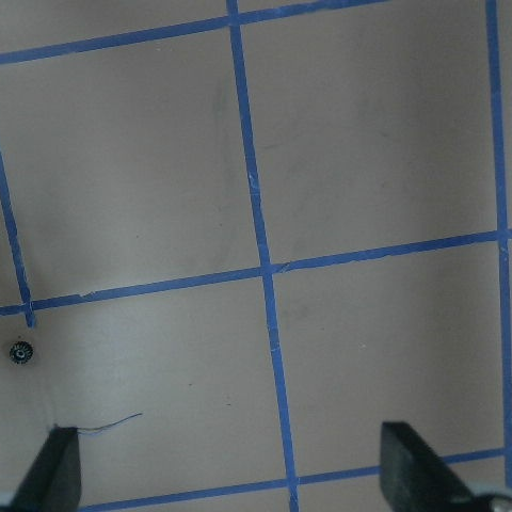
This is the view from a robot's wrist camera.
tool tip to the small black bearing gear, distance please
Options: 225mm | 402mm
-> 402mm
